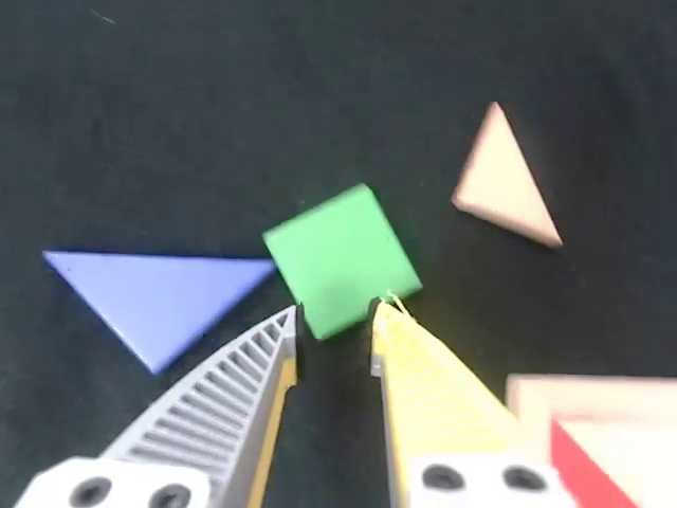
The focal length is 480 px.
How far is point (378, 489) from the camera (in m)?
0.144
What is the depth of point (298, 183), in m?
0.154
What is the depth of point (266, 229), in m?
0.152
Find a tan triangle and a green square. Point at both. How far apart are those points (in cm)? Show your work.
Tan triangle: at (507, 185), depth ~ 15.0 cm
Green square: at (341, 259), depth ~ 14.3 cm
Offset in the image plane ~ 5.7 cm
Depth offset = 15.0 - 14.3 = 0.7 cm
Distance = sqrt(offset in the image plane**2 + depth offset**2) = sqrt(5.7**2 + 0.7**2) = 5.7 cm
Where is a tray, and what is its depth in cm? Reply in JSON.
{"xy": [592, 395], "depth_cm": 14.8}
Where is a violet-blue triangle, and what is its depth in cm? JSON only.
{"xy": [160, 297], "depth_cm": 14.0}
